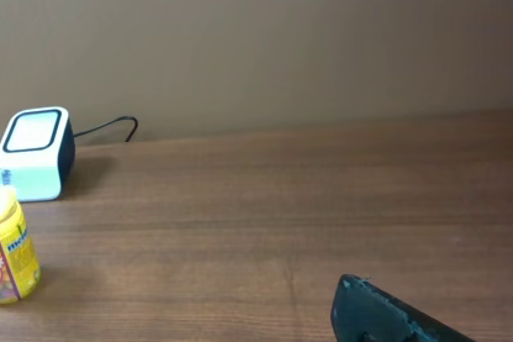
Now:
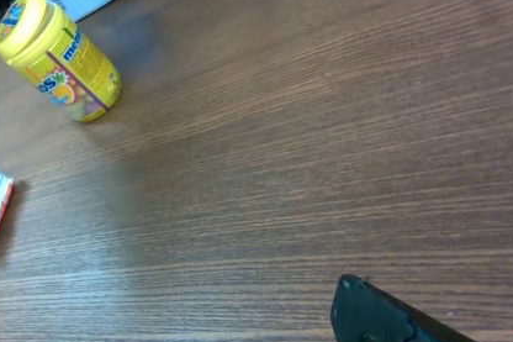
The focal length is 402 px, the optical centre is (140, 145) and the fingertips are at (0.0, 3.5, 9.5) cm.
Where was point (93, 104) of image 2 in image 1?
[10, 291]
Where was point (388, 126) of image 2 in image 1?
out of view
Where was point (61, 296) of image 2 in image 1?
out of view
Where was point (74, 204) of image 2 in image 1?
out of view
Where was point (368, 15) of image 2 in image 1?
[233, 305]
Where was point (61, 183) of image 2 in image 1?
out of view
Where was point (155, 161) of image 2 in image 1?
out of view
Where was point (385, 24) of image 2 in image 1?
[242, 316]
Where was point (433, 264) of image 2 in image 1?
out of view
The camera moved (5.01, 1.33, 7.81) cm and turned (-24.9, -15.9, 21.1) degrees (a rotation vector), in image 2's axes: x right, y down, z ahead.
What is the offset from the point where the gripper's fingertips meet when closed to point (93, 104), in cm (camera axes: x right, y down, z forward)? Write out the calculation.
Match in image 1: (10, 291)
Lens distortion: small
Without the rotation = (10, 291) rotated by (24.9, 15.9, -21.1) degrees = (154, 124)
Disparity in x = 154 - 93 = 61 px
Pixels from centre = 154 - 140 = 14 px
Depth = (focal length × move right - pixels from centre × move ahead) / disparity = (402 × 5.01 - 14 × 7.81) / 61 = (2014.02 - 109.34) / 61 = 1904.68 / 61 = 31.2 cm
Right of the camera = (x - centre x) × depth / focal length = (93 - 140) × 31.2 / 402 = -3.6 cm
Down from the camera = (y - centre y) × depth / focal length = (104 - 145) × 31.2 / 402 = -3.2 cm
Offset = (right, down, depth) - fingertips = (-3.6, -3.2, 31.2) - (0.0, 3.5, 9.5) = (-3.6, -6.7, 21.7) cm
Would closing now pinch that exact spot? no
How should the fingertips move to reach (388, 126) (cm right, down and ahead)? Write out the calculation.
Match in image 1: out of view, so can't triangulate
Estimated depth ≈ 18.2 cm
Right of the camera ≈ 11.4 cm
Down from the camera ≈ -0.9 cm
Offset = (right, down, depth) - fingertips = (11.4, -0.9, 18.2) - (0.0, 3.5, 9.5) = (11.4, -4.4, 8.7) cm
Would closing now pinch that exact spot? no
